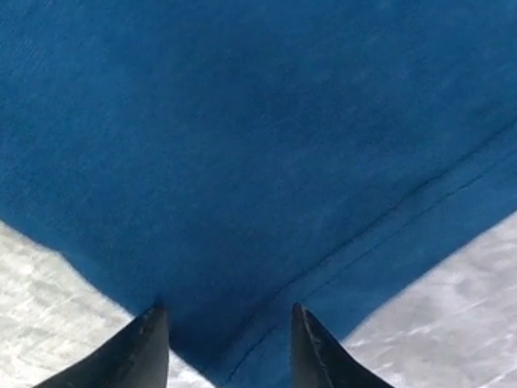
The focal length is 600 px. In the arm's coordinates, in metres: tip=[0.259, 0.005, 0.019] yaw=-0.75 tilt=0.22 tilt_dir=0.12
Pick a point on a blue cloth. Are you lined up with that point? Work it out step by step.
Blue cloth: pixel (254, 101)
Going straight down, the gripper lands at: (221, 292)
Offset right in the picture: about 0.009 m
Offset up in the picture: about 0.053 m
Picture right, in the arm's axes = (cos(yaw), sin(yaw)) = (cos(-0.75), sin(-0.75)) = (0.732, -0.682)
Picture up, in the arm's axes = (-sin(yaw), cos(yaw)) = (0.682, 0.732)
Move = offset right * picture right + offset up * picture up = 0.009 * (0.732, -0.682) + 0.053 * (0.682, 0.732) = (0.043, 0.033) m
Goal = tip + move = (0.259, 0.005) + (0.043, 0.033) = (0.302, 0.038) m
Distance to move = sqrt(0.043^2 + 0.033^2) = 0.054 m
Lined up (within 0.02 m)? 0.054 >= 0.02, so no
